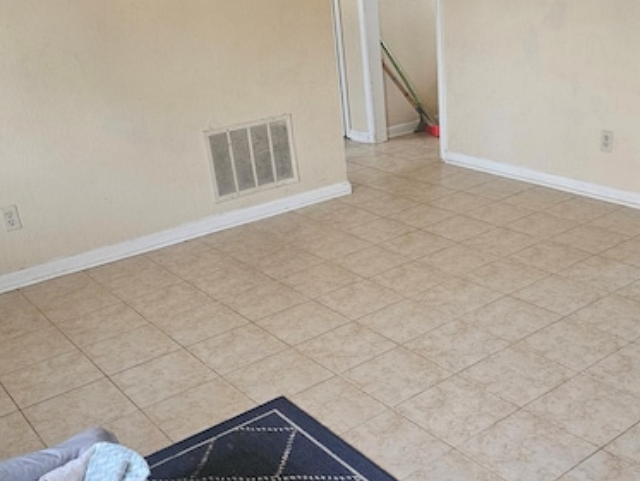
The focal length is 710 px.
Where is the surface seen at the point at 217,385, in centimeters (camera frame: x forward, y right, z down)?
(253, -37, 52)

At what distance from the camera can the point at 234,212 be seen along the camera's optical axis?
4.14 m

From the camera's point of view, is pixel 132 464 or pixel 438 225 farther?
pixel 438 225

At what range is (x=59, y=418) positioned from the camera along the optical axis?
2.43 m

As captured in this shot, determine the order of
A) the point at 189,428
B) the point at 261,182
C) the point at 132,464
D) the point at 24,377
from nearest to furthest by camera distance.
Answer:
the point at 132,464 < the point at 189,428 < the point at 24,377 < the point at 261,182

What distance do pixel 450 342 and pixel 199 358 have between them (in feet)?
3.15

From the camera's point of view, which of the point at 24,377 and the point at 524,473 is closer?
the point at 524,473

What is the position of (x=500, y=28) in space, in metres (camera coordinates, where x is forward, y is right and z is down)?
(4.29, 1.08, -1.26)

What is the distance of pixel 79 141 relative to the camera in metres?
3.60

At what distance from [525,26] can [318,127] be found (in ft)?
4.39

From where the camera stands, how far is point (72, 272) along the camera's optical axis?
3692 mm

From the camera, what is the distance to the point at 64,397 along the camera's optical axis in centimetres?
255

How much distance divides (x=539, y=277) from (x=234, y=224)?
1828 mm

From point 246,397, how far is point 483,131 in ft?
9.36

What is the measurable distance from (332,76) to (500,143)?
1.16 meters

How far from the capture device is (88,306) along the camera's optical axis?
3.29m

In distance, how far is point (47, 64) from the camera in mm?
3447

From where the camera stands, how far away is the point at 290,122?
4223mm

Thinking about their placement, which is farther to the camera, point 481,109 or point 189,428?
point 481,109

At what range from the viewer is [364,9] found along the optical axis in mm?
5432

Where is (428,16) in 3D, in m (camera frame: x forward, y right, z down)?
(5.85, 0.88, -1.80)

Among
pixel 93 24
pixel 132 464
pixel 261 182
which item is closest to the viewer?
pixel 132 464

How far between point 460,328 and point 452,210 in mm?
1451
